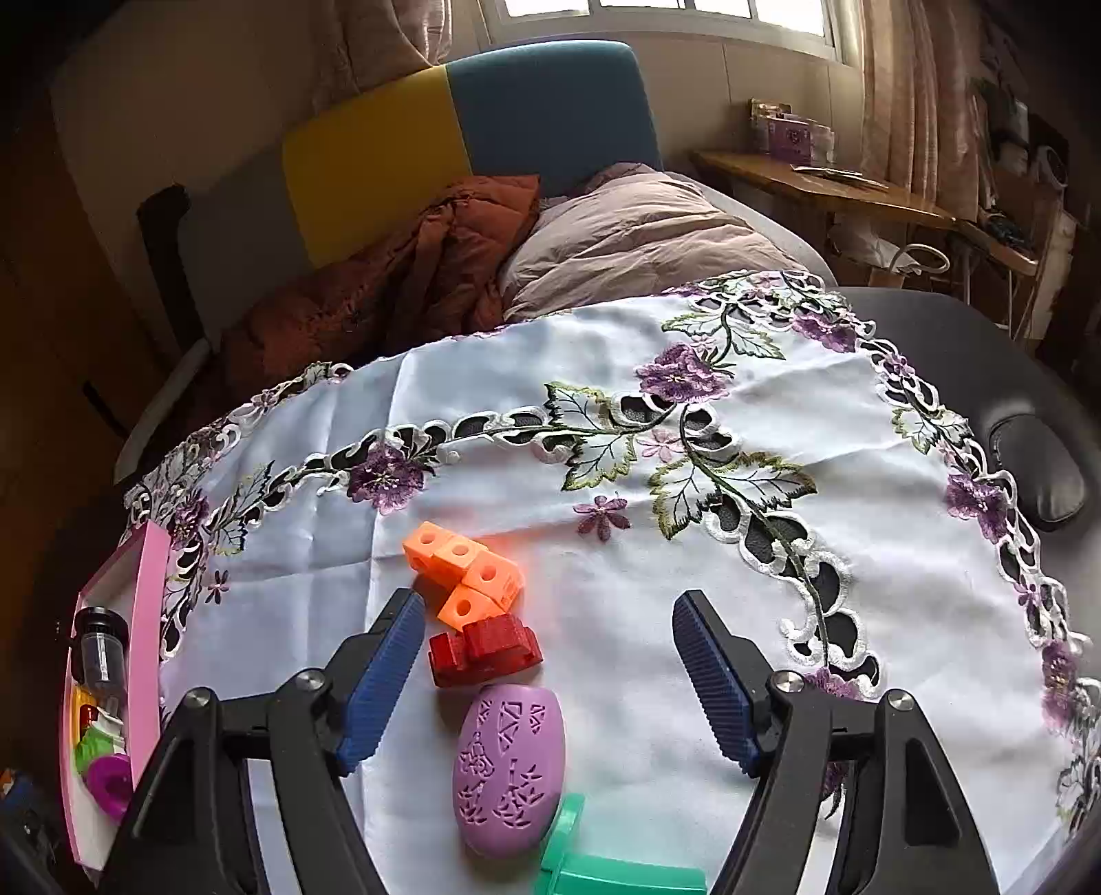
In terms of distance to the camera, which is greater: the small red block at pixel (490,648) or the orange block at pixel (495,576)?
The orange block is farther.
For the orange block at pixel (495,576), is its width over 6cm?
no
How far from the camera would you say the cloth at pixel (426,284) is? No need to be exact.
Maybe 51cm.
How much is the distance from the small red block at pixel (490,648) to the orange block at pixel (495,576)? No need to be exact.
Just about 4cm.
